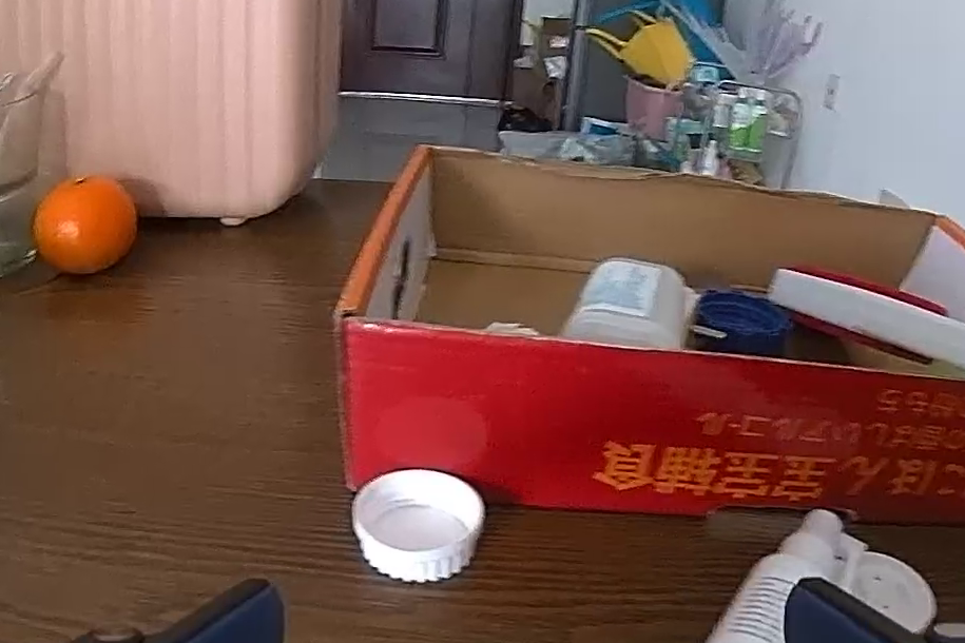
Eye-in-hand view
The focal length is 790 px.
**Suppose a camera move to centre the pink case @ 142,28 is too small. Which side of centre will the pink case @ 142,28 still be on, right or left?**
left

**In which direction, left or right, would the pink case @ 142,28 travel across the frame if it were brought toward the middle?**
right

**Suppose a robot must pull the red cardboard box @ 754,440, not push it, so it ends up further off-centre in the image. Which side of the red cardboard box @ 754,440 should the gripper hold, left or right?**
right

